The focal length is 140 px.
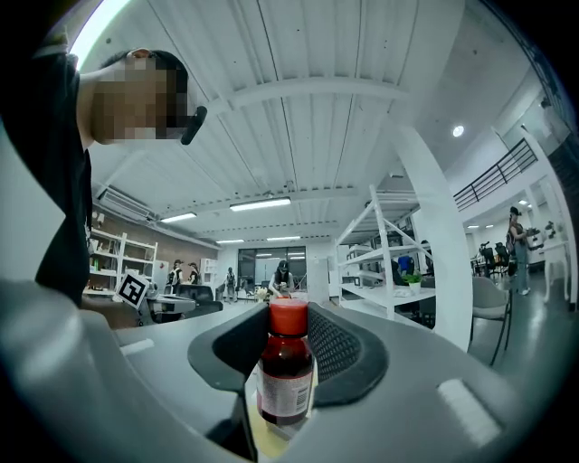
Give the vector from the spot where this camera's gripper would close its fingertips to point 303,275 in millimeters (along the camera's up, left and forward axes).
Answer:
(-1617, -548, 5235)

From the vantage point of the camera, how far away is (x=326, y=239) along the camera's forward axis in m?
5.517

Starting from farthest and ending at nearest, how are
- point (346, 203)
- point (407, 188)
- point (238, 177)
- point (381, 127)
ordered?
1. point (407, 188)
2. point (346, 203)
3. point (238, 177)
4. point (381, 127)

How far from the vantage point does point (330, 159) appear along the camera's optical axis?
6.248 feet

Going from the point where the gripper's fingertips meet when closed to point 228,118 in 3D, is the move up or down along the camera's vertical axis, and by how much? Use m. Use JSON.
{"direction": "up", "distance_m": 1.367}

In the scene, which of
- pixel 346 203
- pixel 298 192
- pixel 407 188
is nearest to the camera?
pixel 298 192

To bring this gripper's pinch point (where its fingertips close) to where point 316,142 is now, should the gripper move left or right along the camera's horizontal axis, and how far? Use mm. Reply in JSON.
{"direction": "right", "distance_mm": 357}

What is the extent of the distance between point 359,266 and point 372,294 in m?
4.626

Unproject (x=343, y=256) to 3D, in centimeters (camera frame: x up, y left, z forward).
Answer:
(-93.5, -221.3, 542.0)

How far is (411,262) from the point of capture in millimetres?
2508

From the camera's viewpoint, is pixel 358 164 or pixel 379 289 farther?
pixel 358 164

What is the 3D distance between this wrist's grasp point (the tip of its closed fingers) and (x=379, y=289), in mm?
1862

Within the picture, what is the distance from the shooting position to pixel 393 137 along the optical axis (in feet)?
3.688

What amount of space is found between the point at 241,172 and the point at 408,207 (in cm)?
239.5

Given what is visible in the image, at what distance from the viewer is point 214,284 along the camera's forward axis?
5.086 metres

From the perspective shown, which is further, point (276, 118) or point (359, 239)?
point (359, 239)

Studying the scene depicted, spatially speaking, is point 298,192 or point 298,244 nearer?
point 298,192

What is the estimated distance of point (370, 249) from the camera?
6.680 feet

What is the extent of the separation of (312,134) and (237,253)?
198.17 inches

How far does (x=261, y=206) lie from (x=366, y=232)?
6.235ft

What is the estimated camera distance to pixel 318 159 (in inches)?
75.42

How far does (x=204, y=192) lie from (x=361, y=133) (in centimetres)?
297.3

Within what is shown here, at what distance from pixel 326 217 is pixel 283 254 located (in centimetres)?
230.1

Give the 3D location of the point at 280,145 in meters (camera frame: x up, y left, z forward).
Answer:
(1.202, 0.136, 1.652)

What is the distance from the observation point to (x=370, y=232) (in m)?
2.000

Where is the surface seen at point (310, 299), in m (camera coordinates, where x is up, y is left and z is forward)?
(-2.637, -0.827, 5.118)

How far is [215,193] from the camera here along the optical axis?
259.9 cm
